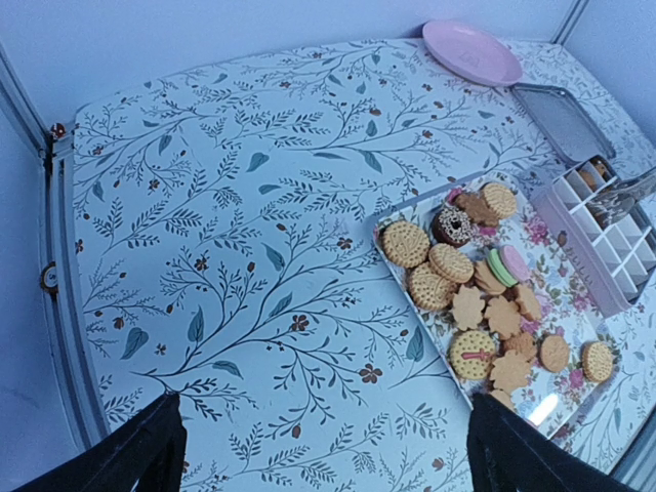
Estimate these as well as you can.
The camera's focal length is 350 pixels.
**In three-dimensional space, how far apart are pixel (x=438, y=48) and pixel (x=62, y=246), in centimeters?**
approx 62.8 centimeters

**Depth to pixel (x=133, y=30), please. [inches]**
Somewhere near 13.6 inches.

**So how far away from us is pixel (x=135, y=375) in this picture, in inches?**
About 10.1 inches from the camera.

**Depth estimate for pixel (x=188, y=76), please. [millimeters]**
That's 432 millimeters.

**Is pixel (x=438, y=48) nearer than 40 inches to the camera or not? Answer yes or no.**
Yes

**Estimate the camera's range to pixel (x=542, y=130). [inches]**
Maybe 18.6 inches.

